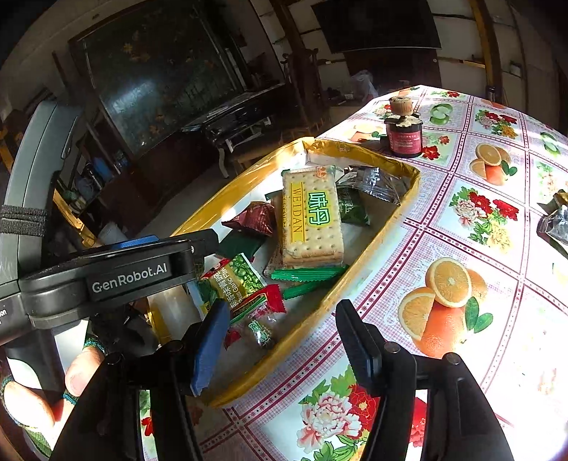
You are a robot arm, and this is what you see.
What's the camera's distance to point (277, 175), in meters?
It's about 0.314 m away.
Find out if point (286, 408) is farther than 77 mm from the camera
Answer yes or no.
Yes.
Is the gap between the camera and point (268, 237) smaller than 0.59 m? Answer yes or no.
Yes.
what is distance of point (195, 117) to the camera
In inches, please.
I'd estimate 101.3 in.
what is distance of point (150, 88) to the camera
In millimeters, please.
2015 mm.
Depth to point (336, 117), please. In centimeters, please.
About 217.6 cm.
